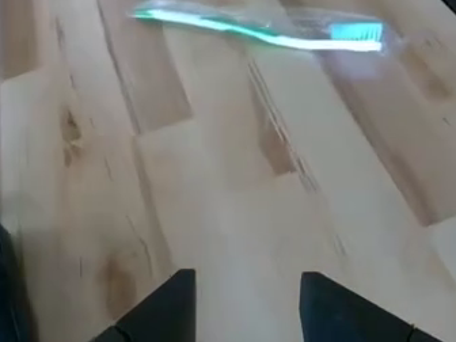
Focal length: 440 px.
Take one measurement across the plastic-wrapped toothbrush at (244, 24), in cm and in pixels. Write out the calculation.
Physical size ≈ 19.0 cm
Endpoints: (136, 18), (393, 34)
Size in the image = √((393 - 136)² + (34 - 18)²) = 257 px
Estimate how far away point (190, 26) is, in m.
0.326
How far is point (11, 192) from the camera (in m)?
0.279
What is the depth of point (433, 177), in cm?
22.9
